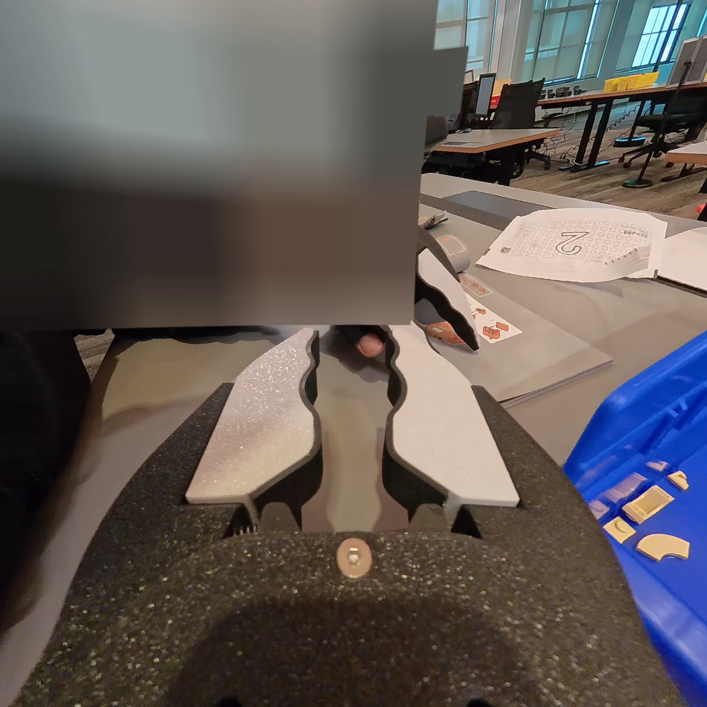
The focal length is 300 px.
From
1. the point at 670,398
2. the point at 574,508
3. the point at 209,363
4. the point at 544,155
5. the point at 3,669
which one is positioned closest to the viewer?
the point at 574,508

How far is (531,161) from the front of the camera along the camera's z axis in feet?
14.737

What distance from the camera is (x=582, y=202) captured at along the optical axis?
1.664 feet

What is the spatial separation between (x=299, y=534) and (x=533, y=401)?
0.210 meters

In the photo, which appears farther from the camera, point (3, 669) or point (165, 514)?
point (3, 669)

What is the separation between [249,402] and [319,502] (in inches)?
4.69

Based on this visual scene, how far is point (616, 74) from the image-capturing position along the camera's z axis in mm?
4904

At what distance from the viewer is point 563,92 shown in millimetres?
3783

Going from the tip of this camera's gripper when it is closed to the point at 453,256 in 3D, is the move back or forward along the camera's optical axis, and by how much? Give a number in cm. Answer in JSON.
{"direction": "forward", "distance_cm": 19.7}

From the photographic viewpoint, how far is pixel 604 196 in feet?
9.725

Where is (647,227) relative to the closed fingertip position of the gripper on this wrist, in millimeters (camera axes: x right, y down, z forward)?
(342, -138, 202)

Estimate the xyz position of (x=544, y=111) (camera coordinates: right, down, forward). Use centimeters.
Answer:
(283.3, -359.4, 441.0)

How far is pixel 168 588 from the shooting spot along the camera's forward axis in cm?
4.6

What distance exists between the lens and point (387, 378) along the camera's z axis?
0.820ft

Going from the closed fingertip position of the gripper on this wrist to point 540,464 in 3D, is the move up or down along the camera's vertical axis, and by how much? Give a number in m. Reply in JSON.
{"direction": "down", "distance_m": 0.036}

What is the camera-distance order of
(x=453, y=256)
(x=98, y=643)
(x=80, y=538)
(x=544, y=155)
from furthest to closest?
(x=544, y=155)
(x=453, y=256)
(x=80, y=538)
(x=98, y=643)

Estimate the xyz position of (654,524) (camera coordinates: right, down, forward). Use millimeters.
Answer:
(145, 83, 143)

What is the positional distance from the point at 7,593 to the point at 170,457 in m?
0.204

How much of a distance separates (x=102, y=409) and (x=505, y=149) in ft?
9.735

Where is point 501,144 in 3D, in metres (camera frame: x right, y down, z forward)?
(1.031, -1.451, 2.063)

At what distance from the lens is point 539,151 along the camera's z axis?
452.8 centimetres

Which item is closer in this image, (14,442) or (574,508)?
(574,508)

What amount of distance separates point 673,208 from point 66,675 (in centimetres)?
387.3

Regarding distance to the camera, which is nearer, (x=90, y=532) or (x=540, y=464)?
(x=540, y=464)

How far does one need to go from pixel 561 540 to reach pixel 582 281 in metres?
0.346

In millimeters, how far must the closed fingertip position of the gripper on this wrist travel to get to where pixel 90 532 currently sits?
205

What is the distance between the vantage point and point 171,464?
6.8 centimetres
